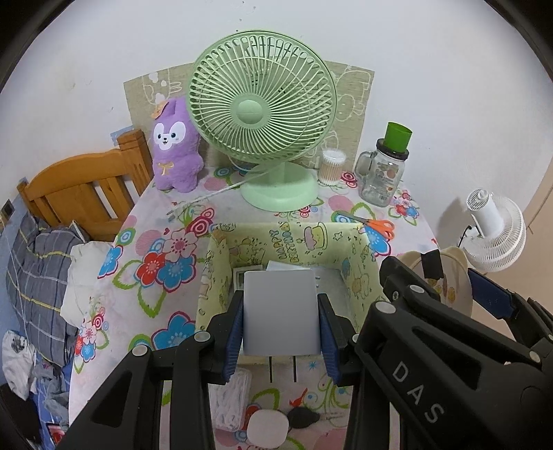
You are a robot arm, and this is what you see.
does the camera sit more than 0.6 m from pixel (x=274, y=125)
no
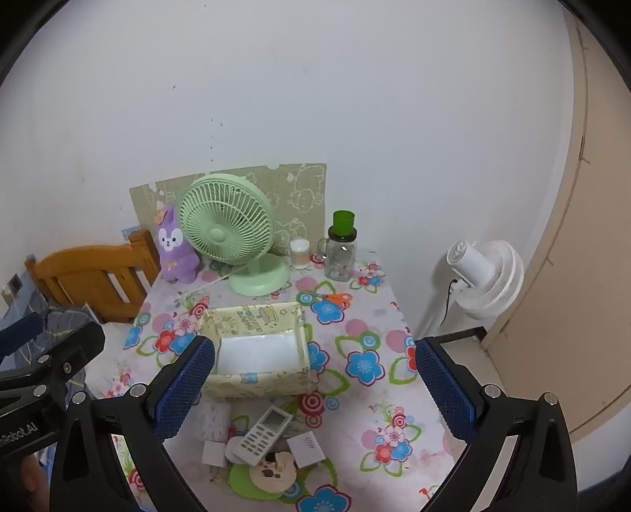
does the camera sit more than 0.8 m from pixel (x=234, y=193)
no
